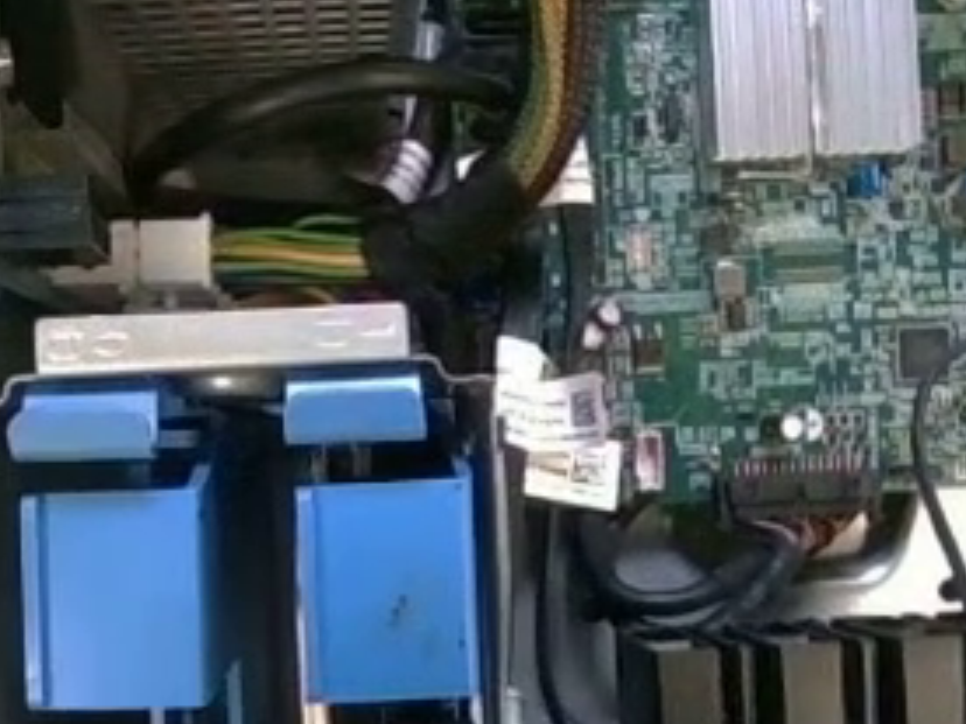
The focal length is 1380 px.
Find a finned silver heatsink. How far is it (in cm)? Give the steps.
Location: (810, 71)
Endpoints: (705, 63), (918, 49)
Size in pixels = sqrt((918 - 705)^2 + (63 - 49)^2) = 213 px
Actual size ≈ 4.5 cm
Distance = focal length * actual size / size in pixels = 1380 * 4.5 / 213 = 29.2 cm
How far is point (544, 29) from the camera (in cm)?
22.3
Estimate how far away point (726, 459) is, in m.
0.303
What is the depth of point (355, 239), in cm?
23.3
